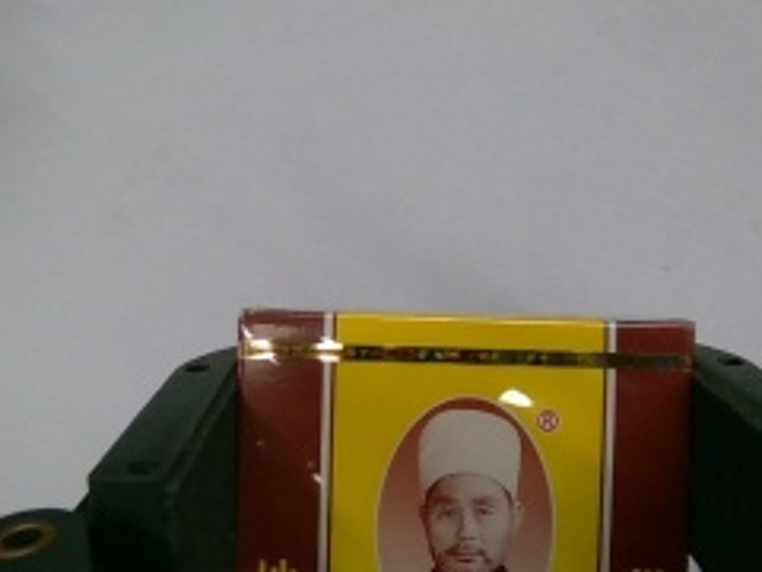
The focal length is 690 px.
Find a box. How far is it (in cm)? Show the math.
Pixel: (468, 443)
Edges: (241, 515), (685, 528)
Span in pixels = √((685 - 241)² + (528 - 515)²) = 444 px
True span ≈ 5.0 cm
Depth = focal length × true span / span in pixels = 690 × 5.0 / 444 = 7.8 cm
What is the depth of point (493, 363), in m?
0.08
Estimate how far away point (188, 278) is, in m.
0.21
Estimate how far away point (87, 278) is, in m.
0.21
